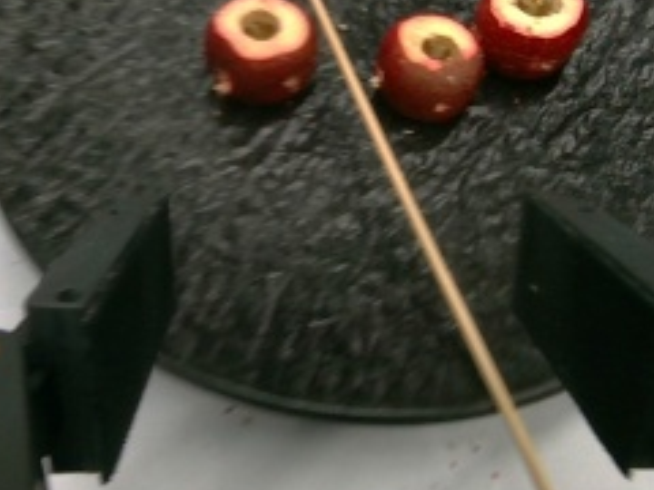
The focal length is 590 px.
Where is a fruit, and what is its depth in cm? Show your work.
Position in the image: (260, 28)
Endpoints: (205, 49), (317, 49)
Apparent size = 317 - 205 = 112 px
True size ≈ 3.0 cm
Distance from the camera = focal length * true size / apparent size = 590 * 3.0 / 112 = 15.8 cm
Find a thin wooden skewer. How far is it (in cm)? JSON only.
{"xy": [486, 366], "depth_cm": 12.3}
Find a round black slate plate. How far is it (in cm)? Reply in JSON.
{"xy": [314, 330], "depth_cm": 12.9}
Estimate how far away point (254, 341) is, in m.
0.13
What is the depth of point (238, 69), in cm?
15.6
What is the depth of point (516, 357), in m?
0.12
